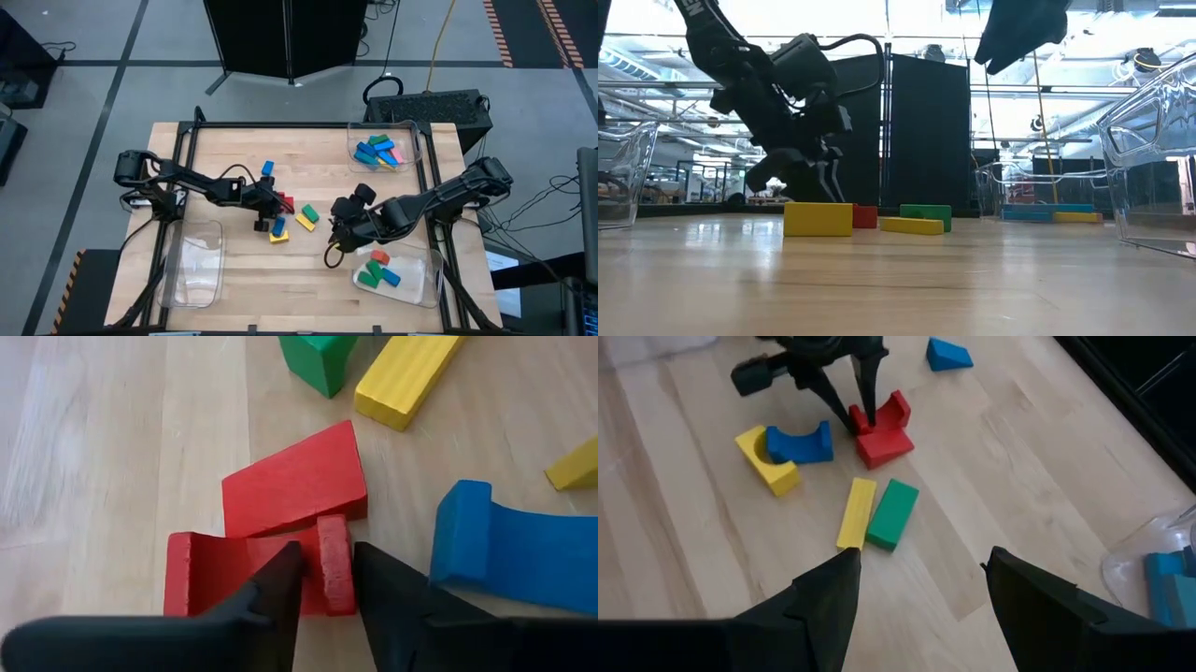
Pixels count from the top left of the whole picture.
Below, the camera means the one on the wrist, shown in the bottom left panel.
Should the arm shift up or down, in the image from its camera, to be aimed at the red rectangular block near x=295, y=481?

Up

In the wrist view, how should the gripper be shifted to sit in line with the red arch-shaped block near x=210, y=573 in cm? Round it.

4 cm to the left, 0 cm down

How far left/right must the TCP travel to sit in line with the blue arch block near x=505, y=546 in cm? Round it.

5 cm to the right

